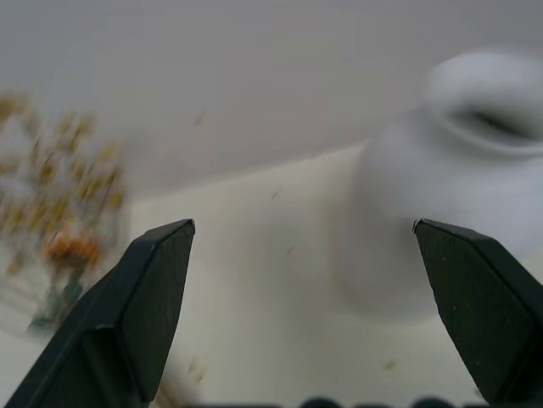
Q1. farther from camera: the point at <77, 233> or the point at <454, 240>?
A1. The point at <77, 233>.

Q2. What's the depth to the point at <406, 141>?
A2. Approx. 124 mm.

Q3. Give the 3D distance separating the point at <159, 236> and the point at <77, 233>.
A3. Approx. 224 mm.

